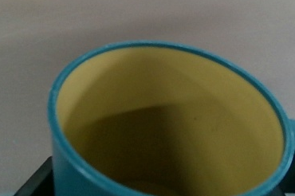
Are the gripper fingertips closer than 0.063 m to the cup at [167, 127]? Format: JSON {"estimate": true}
